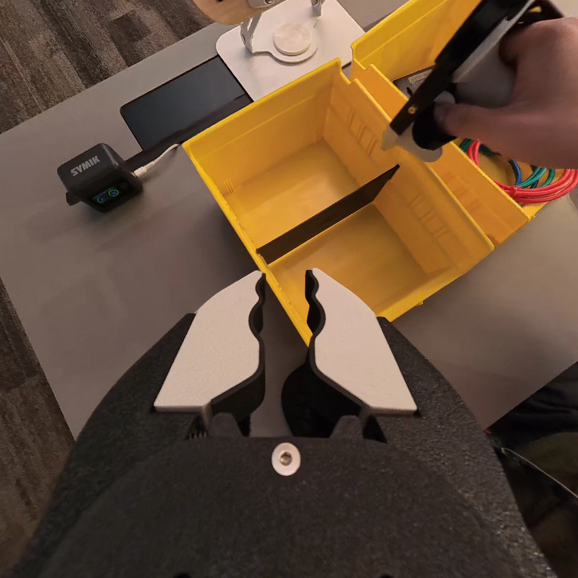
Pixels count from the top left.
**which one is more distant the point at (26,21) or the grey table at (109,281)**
From the camera's viewpoint, the farther of the point at (26,21) and the grey table at (109,281) is the point at (26,21).

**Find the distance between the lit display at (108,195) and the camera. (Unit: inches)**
The lit display at (108,195) lies at roughly 13.4 in from the camera.

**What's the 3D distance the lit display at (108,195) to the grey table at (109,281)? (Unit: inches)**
The direct distance between the lit display at (108,195) and the grey table at (109,281) works out to 4.8 in.

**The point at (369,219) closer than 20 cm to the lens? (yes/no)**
no

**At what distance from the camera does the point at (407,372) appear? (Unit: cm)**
The camera sees the point at (407,372) at a depth of 7.3 cm.

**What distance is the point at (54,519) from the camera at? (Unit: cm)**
Looking through the camera, the point at (54,519) is about 4.4 cm away.

